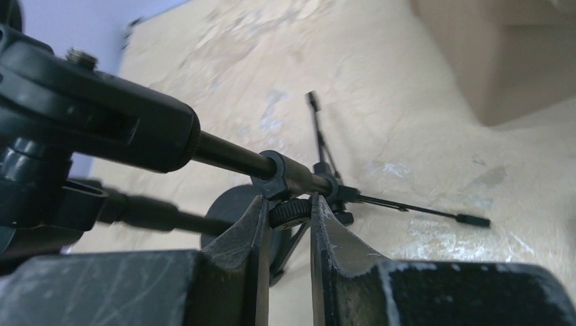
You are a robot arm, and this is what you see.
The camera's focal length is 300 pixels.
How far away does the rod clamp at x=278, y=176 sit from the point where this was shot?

7.3 inches.

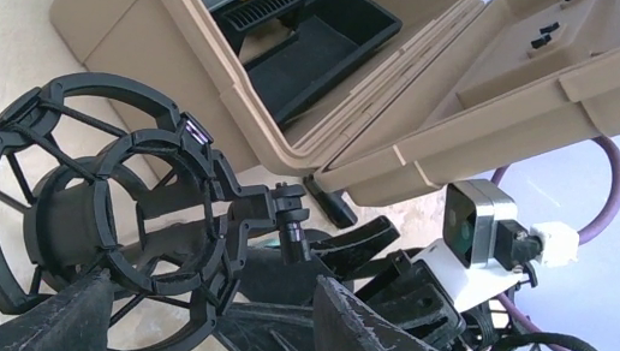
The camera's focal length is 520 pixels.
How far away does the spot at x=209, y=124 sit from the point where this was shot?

14.8 inches.

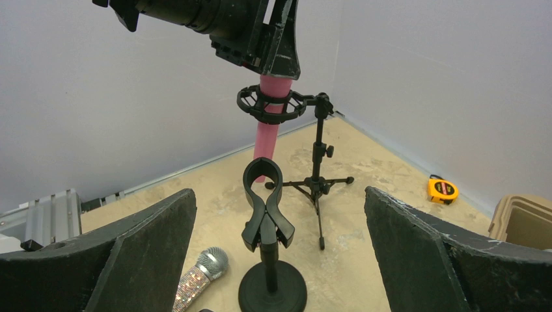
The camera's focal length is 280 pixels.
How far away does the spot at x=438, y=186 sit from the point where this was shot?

24.0 inches.

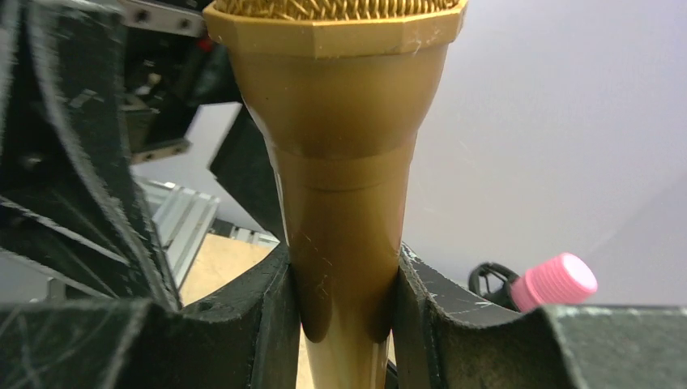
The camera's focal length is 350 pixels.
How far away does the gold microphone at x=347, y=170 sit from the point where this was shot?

3.0 inches.

